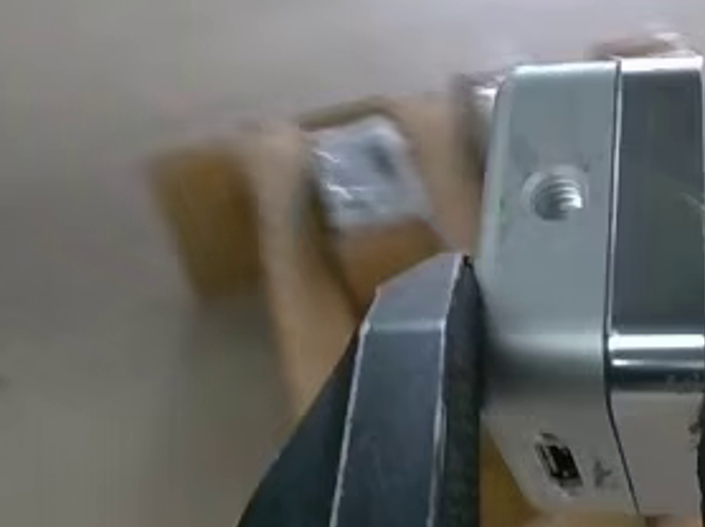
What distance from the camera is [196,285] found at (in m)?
0.292

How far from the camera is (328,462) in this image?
0.069m

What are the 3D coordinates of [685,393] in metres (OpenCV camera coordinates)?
(0.030, 0.012, 0.088)

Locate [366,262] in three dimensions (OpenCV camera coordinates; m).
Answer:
(0.004, -0.001, 0.251)

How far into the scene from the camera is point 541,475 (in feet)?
0.361

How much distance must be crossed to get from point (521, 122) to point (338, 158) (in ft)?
0.559

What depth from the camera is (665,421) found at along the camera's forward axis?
9.3cm

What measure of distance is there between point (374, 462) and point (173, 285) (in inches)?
9.87

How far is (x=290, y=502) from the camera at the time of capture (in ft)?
0.220

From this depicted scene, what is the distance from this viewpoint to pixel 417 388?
7.4 centimetres

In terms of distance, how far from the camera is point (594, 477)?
0.351ft

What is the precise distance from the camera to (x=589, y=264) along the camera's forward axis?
9.3 centimetres

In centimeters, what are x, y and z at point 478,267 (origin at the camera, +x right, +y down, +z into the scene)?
(1.3, 0.0, 9.9)

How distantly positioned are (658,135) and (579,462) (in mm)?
35

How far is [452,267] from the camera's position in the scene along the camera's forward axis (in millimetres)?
96

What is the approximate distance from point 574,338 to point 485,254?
0.045 ft

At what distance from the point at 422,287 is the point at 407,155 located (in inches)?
7.30
